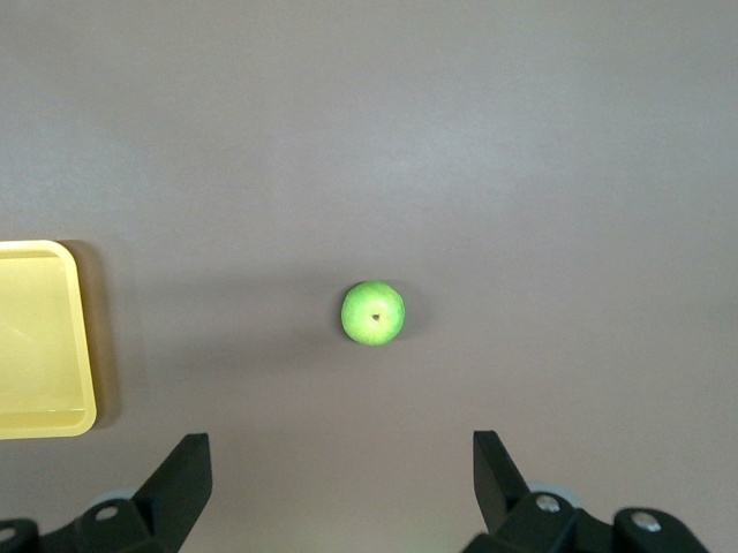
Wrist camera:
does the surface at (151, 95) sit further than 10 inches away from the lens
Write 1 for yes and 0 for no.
1

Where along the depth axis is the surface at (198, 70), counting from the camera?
21.1 inches

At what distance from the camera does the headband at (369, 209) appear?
not in frame

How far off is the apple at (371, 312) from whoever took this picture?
21.1 inches

